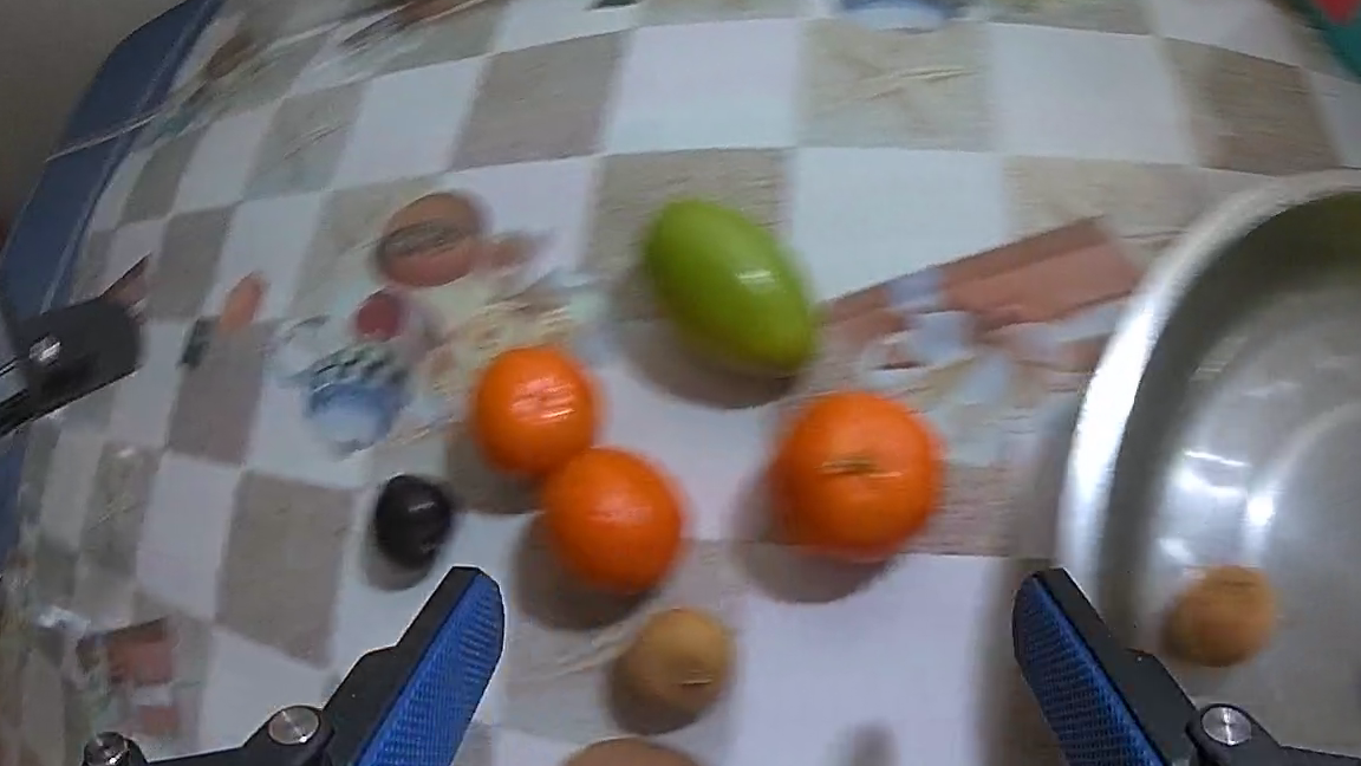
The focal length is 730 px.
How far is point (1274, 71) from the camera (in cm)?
20.1
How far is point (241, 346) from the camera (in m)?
0.24
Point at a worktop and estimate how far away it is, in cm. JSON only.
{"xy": [874, 184], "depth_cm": 21.2}
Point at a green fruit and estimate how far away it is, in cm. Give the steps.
Pixel: (734, 297)
Edge pixels: (654, 214), (806, 366)
Span in the image = √((806 - 654)² + (366 - 214)²) = 215 px
Real span ≈ 5.6 cm
Depth = focal length × real span / span in the image = 730 × 5.6 / 215 = 19.0 cm
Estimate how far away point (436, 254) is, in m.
0.24
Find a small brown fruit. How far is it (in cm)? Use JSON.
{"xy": [672, 672], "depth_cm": 15.3}
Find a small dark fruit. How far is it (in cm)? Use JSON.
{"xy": [414, 518], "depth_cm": 18.2}
